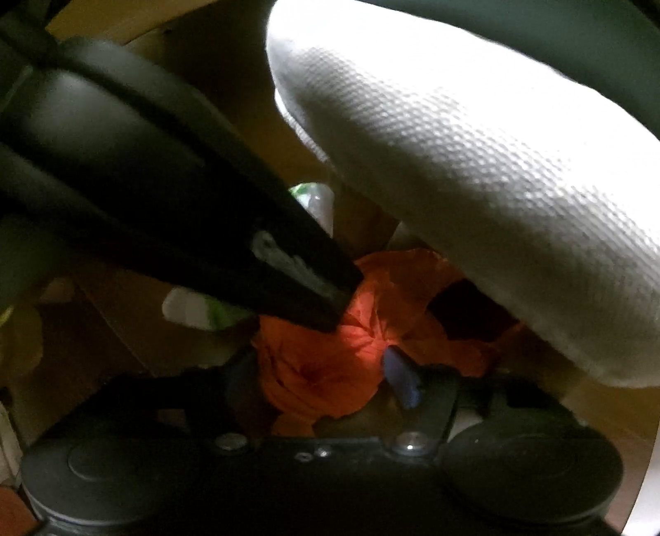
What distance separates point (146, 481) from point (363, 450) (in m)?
0.043

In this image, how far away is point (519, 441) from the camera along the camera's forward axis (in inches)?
1.93

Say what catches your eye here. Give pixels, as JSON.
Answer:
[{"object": "orange wrapper", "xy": [330, 363]}]

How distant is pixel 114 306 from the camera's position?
25.0cm

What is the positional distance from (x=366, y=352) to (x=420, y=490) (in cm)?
10.2

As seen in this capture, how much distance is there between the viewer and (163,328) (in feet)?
0.789

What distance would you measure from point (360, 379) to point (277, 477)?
9.7cm

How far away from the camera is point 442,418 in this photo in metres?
0.067

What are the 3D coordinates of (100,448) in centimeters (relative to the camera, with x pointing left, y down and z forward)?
(4.7, 3.6, 4.5)

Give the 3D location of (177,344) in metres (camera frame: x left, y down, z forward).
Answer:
(0.123, 0.054, 0.236)

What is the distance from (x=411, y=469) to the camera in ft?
0.158

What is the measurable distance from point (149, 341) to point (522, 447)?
27.3 cm

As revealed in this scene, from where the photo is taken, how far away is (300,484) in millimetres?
45

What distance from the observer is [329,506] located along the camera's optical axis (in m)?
0.040

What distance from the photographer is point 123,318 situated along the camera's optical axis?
0.245 m
